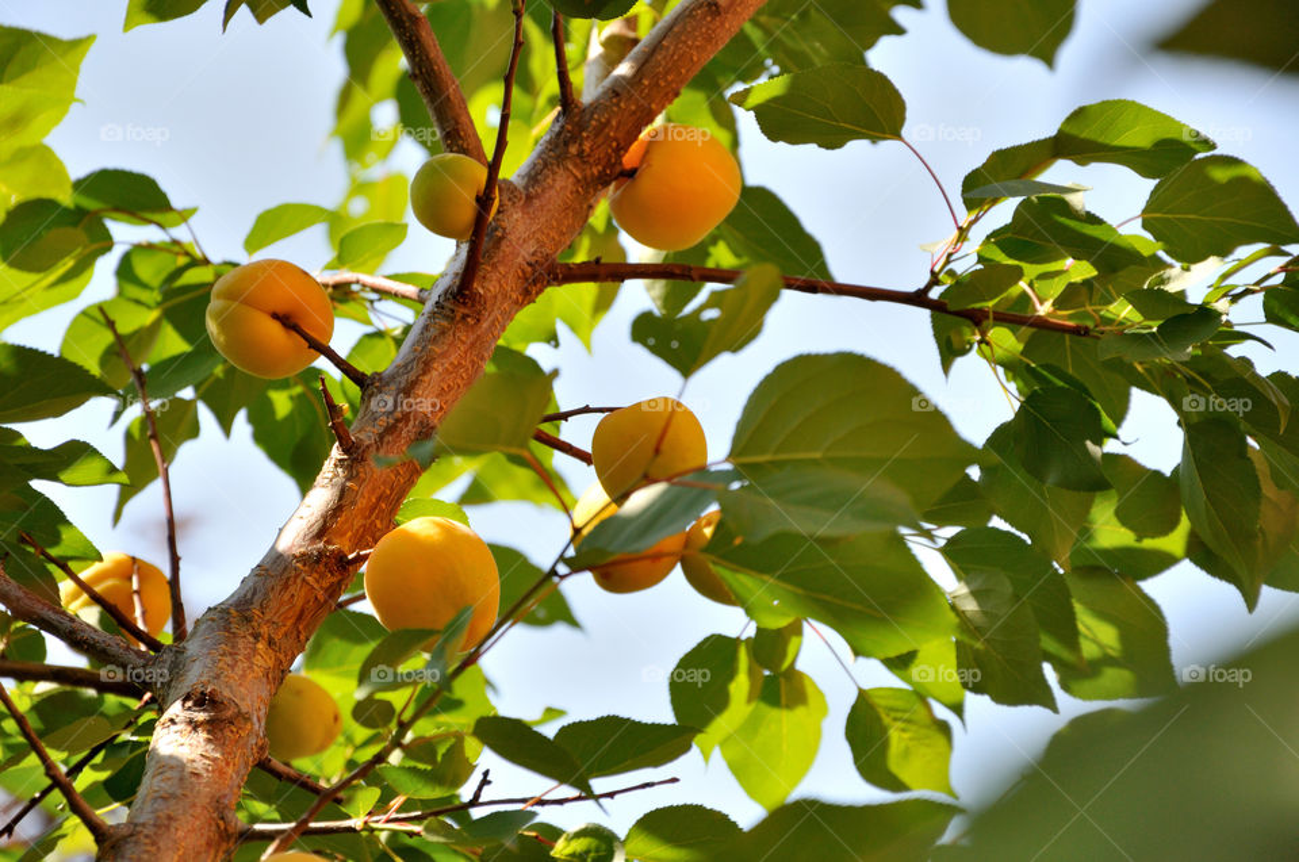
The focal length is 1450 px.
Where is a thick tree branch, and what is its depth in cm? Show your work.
Location: (808, 286)
Edge pixels: (552, 265), (1088, 326)
Size in the image = √((1088 − 552)² + (326 − 265)²) = 539 px
True size ≈ 20.4 cm
Depth = focal length × true size ÷ size in the image = 1450 × 20.4 ÷ 539 = 54.9 cm
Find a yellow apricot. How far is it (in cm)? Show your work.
Location: (433, 578)
Edge pixels: (368, 562), (499, 594)
Size in the image = √((499 − 368)² + (594 − 562)²) = 135 px
True size ≈ 4.4 cm
Depth = focal length × true size ÷ size in the image = 1450 × 4.4 ÷ 135 = 47.3 cm
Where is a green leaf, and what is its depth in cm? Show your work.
Location: (849, 426)
Edge pixels: (746, 405), (973, 454)
Size in the image = √((973 − 746)² + (454 − 405)²) = 232 px
True size ≈ 6.1 cm
Depth = focal length × true size ÷ size in the image = 1450 × 6.1 ÷ 232 = 38.1 cm
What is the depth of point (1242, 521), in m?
0.509
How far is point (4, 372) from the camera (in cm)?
50.8
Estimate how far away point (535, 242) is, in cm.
54.5
